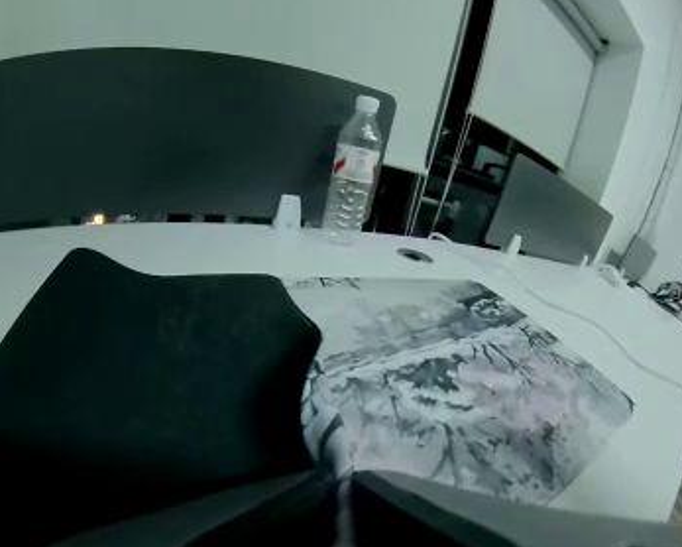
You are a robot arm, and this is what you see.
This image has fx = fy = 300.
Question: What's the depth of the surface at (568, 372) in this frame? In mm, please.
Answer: The estimated depth of the surface at (568, 372) from the camera is 270 millimeters.

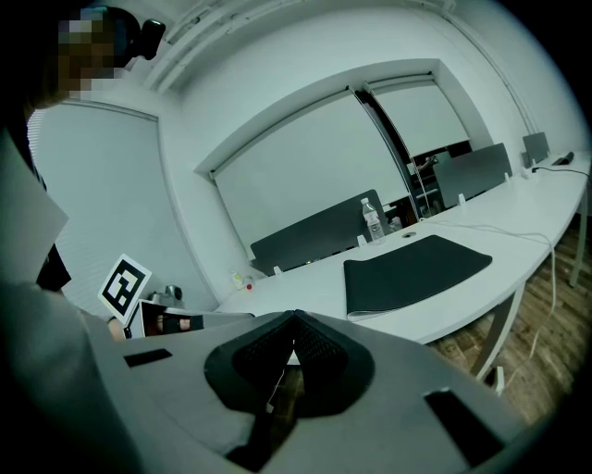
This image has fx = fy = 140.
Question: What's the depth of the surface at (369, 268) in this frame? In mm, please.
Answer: The estimated depth of the surface at (369, 268) from the camera is 455 millimeters.

